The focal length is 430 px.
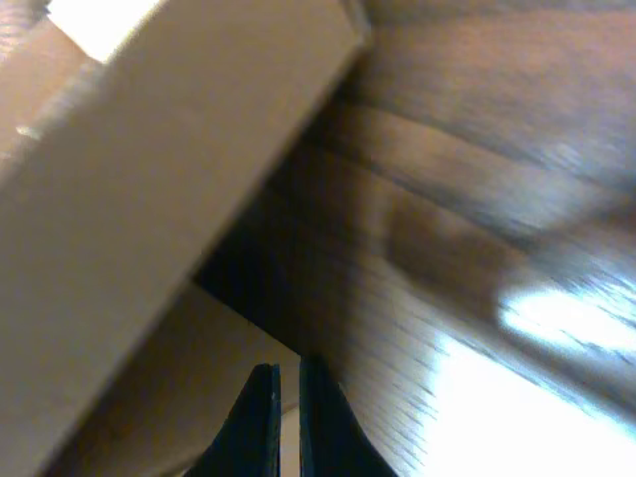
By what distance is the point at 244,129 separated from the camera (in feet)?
0.262

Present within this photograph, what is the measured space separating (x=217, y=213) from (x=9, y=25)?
1.404ft

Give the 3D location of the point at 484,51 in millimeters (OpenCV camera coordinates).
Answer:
(30, -34, 80)

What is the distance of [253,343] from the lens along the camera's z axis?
0.151 metres

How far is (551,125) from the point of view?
75mm

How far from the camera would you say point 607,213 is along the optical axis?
72 millimetres

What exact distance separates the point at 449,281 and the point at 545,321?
0.064 feet

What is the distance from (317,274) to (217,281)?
63 millimetres

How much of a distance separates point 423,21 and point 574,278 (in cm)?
5.6

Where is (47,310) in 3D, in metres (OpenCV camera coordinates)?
(-0.042, 0.011, 0.063)

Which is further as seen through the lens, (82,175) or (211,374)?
(211,374)

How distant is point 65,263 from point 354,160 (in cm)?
6.9

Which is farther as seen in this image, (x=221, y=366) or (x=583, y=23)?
(x=221, y=366)

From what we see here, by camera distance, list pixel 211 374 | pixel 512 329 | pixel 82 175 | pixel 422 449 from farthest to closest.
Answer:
pixel 211 374 → pixel 422 449 → pixel 512 329 → pixel 82 175

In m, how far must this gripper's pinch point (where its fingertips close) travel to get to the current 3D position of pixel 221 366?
0.053

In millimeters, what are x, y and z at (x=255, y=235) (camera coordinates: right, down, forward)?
(-22, -1, 148)

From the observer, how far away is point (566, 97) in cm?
7.2

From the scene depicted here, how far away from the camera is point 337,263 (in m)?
0.121

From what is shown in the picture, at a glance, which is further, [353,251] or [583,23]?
[353,251]

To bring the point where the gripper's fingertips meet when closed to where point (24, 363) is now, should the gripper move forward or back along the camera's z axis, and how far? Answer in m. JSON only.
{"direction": "back", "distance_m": 0.031}

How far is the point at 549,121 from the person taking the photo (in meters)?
0.075

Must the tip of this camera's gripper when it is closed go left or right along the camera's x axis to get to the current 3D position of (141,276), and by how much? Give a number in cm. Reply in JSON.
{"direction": "left", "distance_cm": 2.3}

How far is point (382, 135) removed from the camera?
3.94 inches

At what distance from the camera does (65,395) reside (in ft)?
0.227

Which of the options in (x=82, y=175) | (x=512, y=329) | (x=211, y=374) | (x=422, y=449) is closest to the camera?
(x=82, y=175)

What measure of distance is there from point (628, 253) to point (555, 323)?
0.058 feet

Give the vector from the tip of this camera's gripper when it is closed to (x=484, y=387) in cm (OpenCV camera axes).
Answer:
(4.4, -0.2, 0.1)
